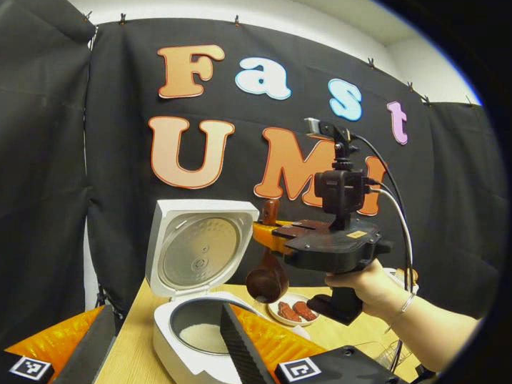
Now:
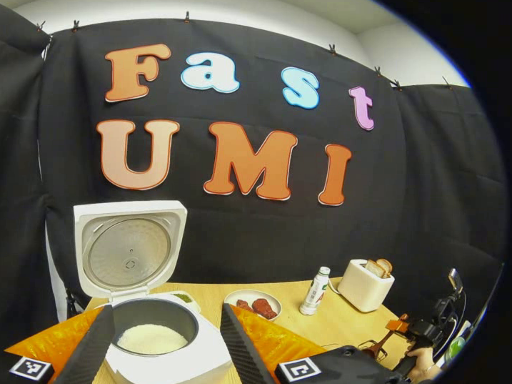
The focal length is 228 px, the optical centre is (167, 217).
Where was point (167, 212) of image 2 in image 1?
[243, 212]
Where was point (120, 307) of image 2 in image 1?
[182, 306]
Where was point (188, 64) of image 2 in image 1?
[242, 67]
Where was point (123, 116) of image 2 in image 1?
[176, 114]
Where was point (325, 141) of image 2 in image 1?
[366, 153]
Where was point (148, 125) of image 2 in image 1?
[203, 124]
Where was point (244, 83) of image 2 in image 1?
[295, 91]
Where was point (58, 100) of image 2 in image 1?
[107, 92]
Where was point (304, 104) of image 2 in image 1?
[349, 116]
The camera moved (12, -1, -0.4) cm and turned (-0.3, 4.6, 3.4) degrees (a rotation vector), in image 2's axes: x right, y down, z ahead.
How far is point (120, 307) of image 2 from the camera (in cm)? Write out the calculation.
Match in image 1: (182, 306)
Lens distortion: too large to triangulate
Depth by eye ≈ 48.0 cm
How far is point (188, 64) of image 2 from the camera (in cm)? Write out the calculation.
Match in image 1: (242, 67)
Lens distortion: too large to triangulate
Depth by eye ≈ 71.7 cm
